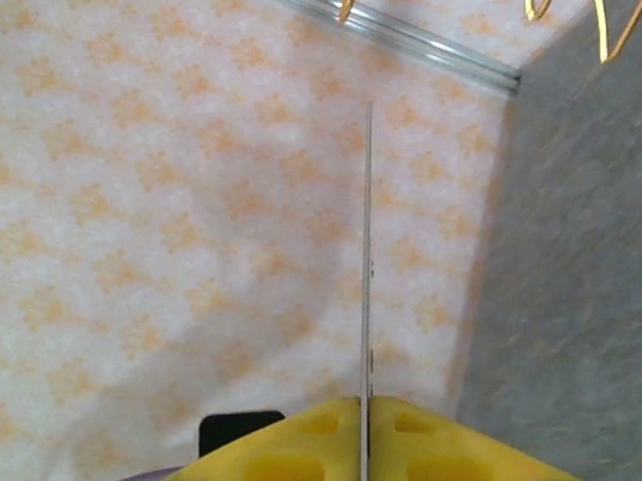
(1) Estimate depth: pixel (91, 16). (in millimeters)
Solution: Approx. 800 millimeters.
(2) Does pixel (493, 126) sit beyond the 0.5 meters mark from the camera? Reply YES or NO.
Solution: YES.
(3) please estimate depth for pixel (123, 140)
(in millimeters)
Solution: Approx. 780 millimeters.
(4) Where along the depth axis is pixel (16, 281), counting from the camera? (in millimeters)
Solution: Approx. 729 millimeters.
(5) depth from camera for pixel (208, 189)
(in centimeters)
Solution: Approx. 78.9 centimeters.
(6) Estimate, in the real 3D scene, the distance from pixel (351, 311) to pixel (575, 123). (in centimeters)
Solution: Approx. 38.4 centimeters.
